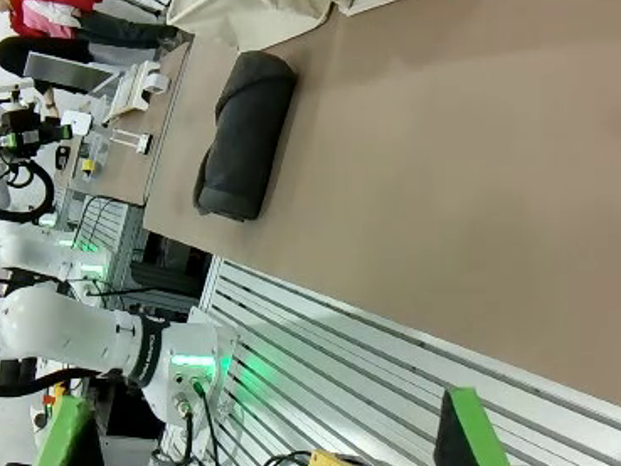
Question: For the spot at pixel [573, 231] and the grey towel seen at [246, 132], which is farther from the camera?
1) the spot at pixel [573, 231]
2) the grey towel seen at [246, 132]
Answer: 2

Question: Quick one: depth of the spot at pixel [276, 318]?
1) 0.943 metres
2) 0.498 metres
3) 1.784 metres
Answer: 1

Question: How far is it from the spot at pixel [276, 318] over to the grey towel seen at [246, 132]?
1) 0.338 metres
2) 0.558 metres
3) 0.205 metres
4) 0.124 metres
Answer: 1

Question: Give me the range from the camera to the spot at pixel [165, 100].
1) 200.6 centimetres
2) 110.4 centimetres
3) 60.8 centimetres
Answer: 1

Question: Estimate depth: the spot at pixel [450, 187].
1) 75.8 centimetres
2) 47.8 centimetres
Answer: 2

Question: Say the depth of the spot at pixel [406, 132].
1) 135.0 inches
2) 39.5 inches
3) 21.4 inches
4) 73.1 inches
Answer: 3

